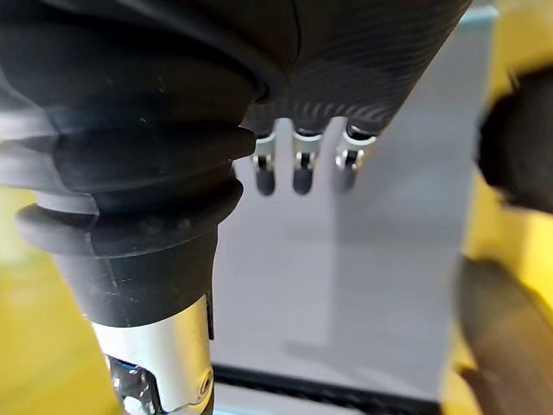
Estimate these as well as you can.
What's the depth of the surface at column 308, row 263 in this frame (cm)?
Around 57.8 cm.
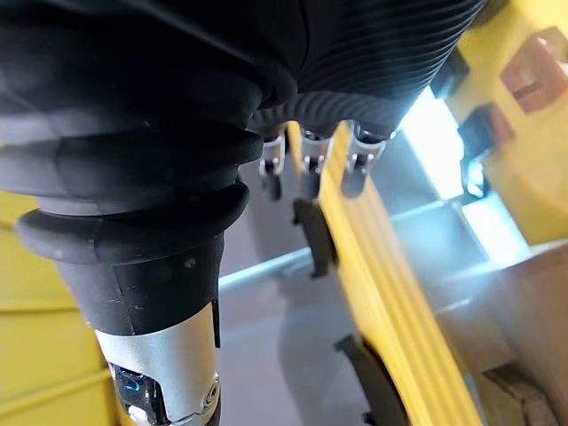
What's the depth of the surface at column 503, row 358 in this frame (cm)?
Around 42.3 cm.
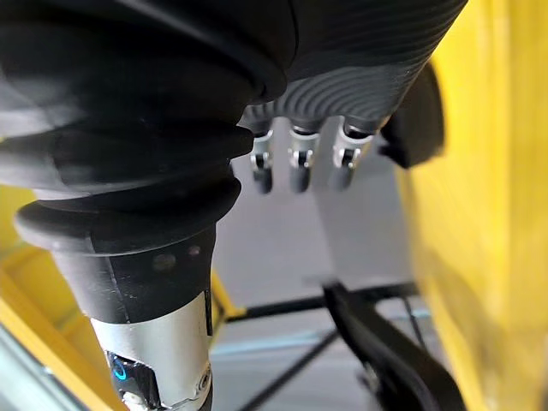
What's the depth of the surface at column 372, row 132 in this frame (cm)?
Around 14.0 cm.
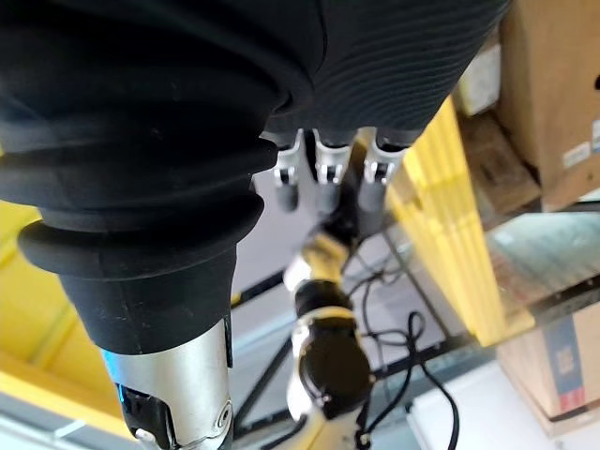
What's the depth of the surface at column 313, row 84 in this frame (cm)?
Around 8.3 cm.
